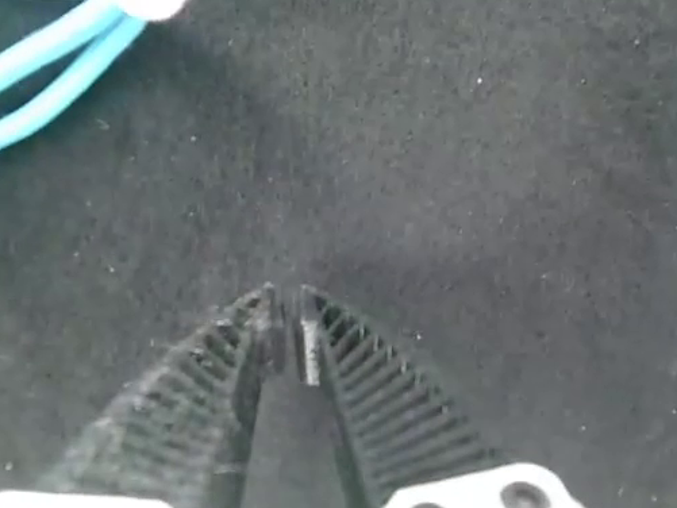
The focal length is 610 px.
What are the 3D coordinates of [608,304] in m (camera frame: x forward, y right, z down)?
(0.163, 0.071, 0.013)

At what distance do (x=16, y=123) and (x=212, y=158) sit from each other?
0.04 meters

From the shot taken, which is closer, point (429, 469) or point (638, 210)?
point (429, 469)

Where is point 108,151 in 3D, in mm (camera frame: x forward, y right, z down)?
(145, -55, -24)

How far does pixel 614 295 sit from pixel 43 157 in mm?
147

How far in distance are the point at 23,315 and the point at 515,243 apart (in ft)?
0.40

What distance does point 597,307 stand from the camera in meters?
0.16

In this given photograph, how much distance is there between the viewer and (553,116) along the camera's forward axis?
0.523ft

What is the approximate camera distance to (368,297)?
15.6 cm

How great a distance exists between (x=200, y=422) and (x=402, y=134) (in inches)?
3.61

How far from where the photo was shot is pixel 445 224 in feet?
0.52

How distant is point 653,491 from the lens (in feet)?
0.55

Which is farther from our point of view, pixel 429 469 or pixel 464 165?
pixel 464 165

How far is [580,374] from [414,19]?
102 millimetres

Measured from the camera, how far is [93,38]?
133mm

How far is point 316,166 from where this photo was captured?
153 millimetres

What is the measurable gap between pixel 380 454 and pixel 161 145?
0.09 m

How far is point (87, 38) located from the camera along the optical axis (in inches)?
5.11

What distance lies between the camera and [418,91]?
0.15m

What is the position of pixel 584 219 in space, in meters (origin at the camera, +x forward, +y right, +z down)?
(0.162, 0.065, -0.009)
